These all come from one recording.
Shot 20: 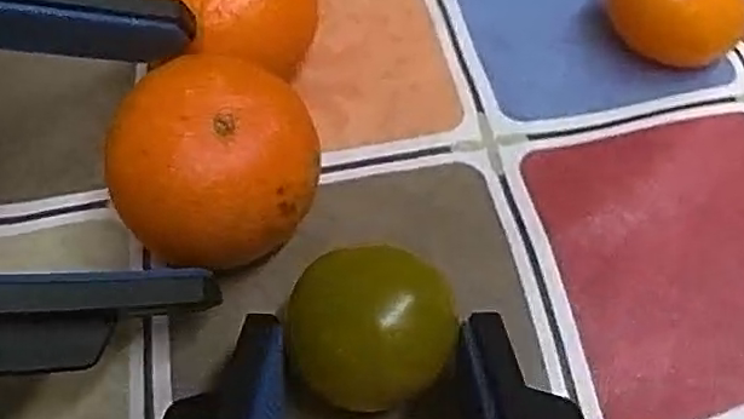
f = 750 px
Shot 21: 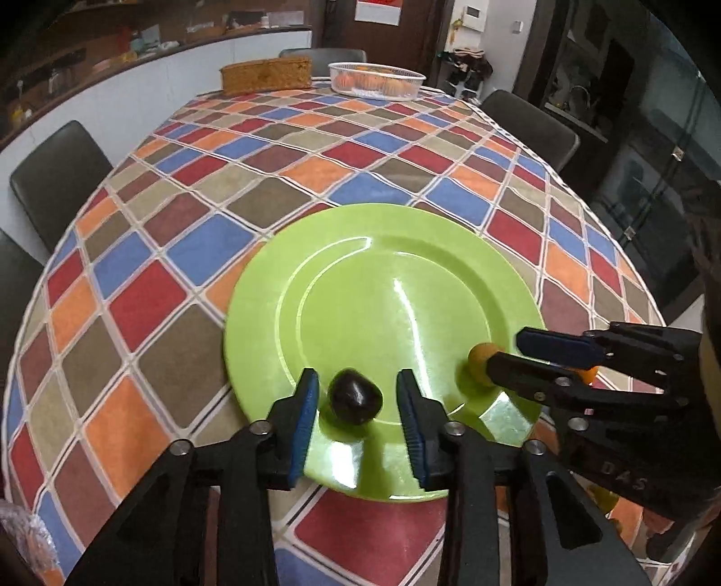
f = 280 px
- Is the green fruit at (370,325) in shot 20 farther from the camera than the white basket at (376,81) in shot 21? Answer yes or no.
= no
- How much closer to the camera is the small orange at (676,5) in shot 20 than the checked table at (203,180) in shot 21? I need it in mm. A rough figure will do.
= 112
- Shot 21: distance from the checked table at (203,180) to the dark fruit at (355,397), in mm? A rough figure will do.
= 314
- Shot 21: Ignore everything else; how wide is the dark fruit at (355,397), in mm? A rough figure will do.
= 27
